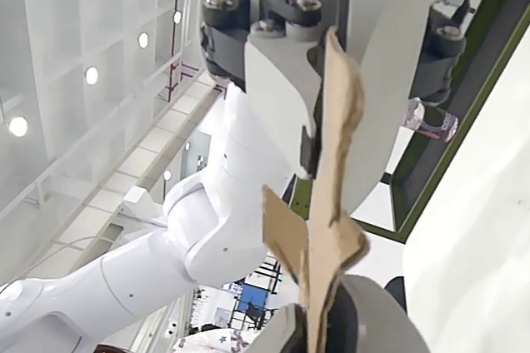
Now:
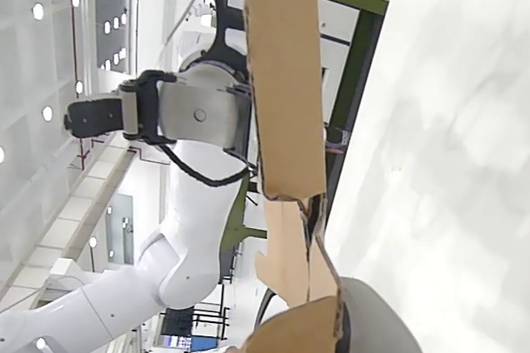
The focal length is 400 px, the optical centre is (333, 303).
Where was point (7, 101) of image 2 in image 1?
[108, 22]
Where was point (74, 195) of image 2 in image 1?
[157, 126]
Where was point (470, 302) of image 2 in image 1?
out of view
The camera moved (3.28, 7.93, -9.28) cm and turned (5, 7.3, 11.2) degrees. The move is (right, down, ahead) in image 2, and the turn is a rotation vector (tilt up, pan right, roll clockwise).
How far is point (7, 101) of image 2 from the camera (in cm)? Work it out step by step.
Match in image 1: (108, 22)
Lens distortion: too large to triangulate
Depth by eye ≈ 488.8 cm
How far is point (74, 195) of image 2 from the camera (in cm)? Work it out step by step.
Match in image 1: (157, 126)
Lens distortion: too large to triangulate
Depth by eye ≈ 597.3 cm
